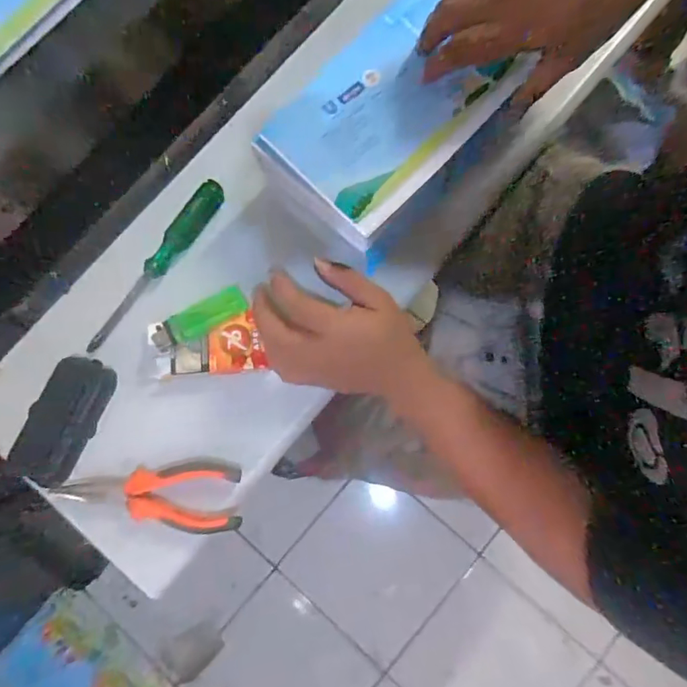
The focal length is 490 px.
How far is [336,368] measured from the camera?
0.406 meters

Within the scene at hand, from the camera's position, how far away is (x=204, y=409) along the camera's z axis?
0.439 m

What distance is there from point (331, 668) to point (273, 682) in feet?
0.399

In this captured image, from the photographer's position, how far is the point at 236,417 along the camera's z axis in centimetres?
43.9

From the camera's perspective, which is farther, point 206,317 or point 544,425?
point 544,425

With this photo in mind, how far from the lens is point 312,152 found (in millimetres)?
380

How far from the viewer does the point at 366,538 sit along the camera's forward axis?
3.622 feet

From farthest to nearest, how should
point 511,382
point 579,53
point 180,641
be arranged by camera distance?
1. point 180,641
2. point 511,382
3. point 579,53

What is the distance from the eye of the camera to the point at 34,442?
424 millimetres

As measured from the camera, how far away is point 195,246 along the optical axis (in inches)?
18.38

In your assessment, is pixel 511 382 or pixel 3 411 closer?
pixel 3 411

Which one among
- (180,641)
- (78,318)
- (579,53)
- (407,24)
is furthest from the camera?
(180,641)

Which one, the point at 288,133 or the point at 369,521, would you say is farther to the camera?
the point at 369,521

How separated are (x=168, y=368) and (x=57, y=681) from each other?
37.51 inches

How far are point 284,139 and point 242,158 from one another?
109 mm

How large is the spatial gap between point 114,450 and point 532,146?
0.481 metres

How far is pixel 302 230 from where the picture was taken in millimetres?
446

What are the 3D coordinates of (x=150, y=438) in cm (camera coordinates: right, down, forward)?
(-17.1, 8.4, 43.6)

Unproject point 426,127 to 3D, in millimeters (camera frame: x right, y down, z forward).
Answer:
(64, -168, 383)

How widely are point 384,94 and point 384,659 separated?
1.056m

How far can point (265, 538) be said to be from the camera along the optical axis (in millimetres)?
1074

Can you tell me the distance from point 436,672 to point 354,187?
103.6 centimetres

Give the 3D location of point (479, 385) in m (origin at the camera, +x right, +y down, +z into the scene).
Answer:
(0.142, 0.044, 0.514)
